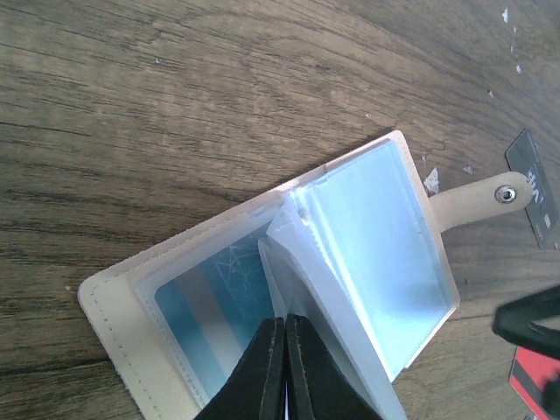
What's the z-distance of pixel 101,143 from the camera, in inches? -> about 4.1 inches
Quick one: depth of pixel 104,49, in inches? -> about 4.2 inches
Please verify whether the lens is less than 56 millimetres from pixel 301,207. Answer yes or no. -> no
